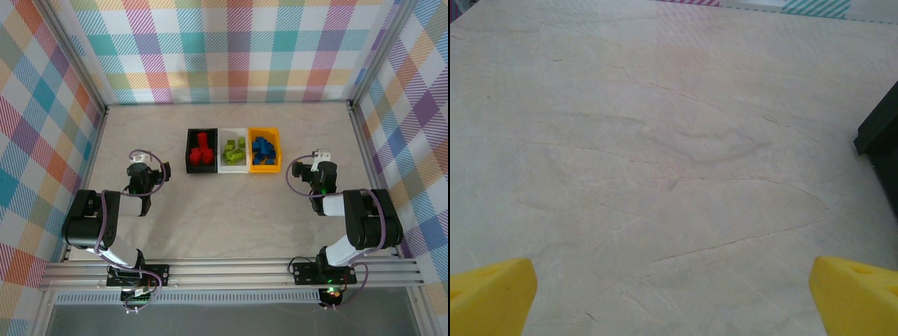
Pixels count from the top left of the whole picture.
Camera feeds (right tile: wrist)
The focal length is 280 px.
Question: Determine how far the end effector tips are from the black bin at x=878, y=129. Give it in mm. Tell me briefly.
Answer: approx 179 millimeters

